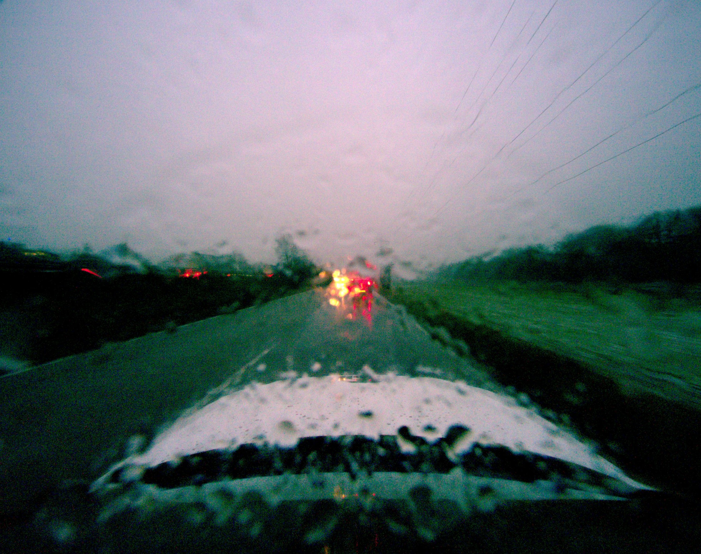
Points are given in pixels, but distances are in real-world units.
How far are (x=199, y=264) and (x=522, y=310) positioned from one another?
47.0 metres

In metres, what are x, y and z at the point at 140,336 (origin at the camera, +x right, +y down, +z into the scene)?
(-5.84, 1.65, 7.13)

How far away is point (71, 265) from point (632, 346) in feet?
119

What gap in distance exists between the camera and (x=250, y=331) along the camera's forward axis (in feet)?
25.2

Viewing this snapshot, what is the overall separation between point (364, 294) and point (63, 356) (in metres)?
15.7

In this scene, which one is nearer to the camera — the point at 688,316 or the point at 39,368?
the point at 39,368

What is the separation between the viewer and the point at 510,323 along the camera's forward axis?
24.6m

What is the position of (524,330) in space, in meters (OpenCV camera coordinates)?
(13.26, 4.29, 20.55)

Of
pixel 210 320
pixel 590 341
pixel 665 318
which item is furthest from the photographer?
pixel 665 318

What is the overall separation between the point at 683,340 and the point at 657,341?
70.5 inches

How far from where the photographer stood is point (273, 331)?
301 inches

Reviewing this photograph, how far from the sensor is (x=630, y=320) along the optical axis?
2366cm

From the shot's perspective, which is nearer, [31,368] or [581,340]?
[31,368]

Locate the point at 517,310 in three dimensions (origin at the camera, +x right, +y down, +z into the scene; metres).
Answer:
(20.30, 4.34, 32.80)

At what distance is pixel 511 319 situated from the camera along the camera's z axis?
26.8m

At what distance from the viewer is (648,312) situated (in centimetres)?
2708

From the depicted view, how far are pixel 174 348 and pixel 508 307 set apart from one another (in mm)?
39197

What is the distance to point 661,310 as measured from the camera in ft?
92.0

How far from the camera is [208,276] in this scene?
1282 inches

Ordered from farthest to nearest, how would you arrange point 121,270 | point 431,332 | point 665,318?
point 665,318, point 121,270, point 431,332

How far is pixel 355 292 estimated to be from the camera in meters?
19.6

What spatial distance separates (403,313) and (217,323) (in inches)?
276

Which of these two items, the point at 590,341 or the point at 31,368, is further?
the point at 590,341
